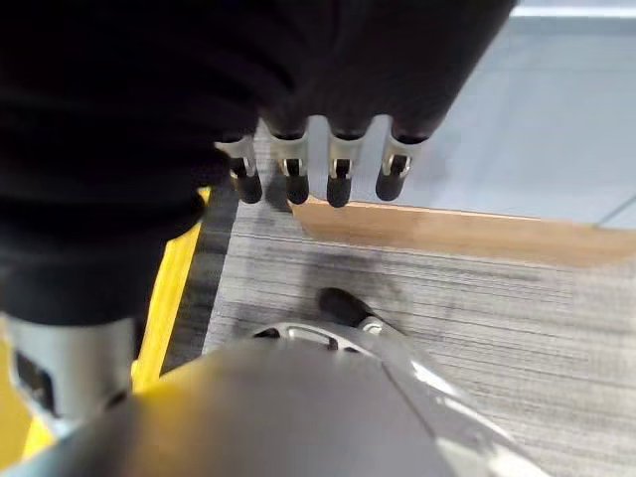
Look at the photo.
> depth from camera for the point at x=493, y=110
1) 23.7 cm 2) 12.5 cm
1)
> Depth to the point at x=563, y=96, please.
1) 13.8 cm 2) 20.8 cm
2)
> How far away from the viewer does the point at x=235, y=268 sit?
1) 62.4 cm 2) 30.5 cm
1)
